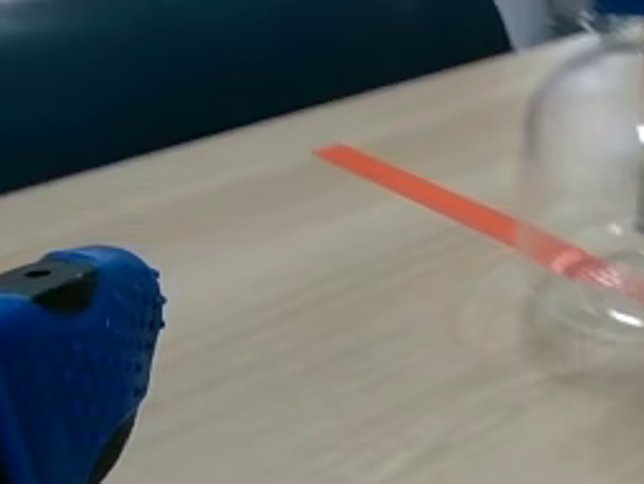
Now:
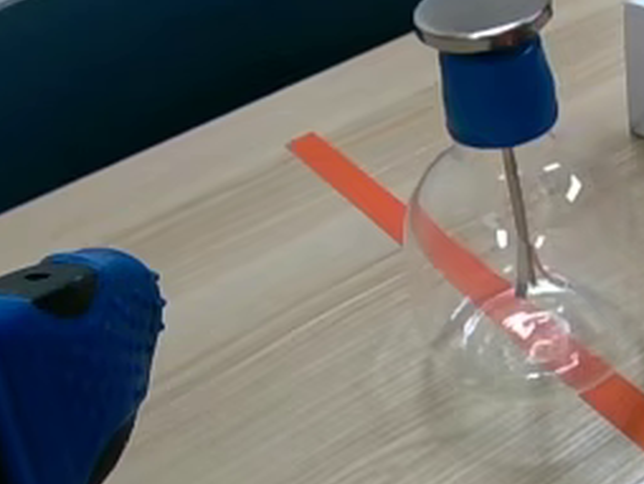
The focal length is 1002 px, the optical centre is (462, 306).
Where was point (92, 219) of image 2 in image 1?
[93, 206]
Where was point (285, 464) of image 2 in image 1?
[375, 404]
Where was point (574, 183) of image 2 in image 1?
out of view
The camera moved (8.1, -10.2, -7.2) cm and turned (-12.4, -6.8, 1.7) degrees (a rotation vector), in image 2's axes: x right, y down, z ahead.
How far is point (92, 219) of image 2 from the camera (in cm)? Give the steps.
Same point in image 1: (93, 206)
Lens distortion: small
Without the rotation = (93, 206) rotated by (12.4, 6.8, -1.7) degrees = (204, -4)
Disparity in y = -4 − 219 = -223 px
Pixels from centre = -4 − 306 = -310 px
Depth = (focal length × move down − pixels from centre × move ahead) / disparity = (1002 × (-10.2) − (-310) × (-7.2)) / (-223) = (-10220.4 − 2232) / (-223) = -12452.4 / (-223) = 55.8 cm
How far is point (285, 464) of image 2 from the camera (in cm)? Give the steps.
Same point in image 1: (375, 404)
Lens distortion: small
Without the rotation = (375, 404) rotated by (12.4, 6.8, -1.7) degrees = (494, 187)
Disparity in y = 187 − 464 = -277 px
Pixels from centre = 187 − 306 = -119 px
Depth = (focal length × move down − pixels from centre × move ahead) / disparity = (1002 × (-10.2) − (-119) × (-7.2)) / (-277) = (-10220.4 − 856.8) / (-277) = -11077.2 / (-277) = 40.0 cm
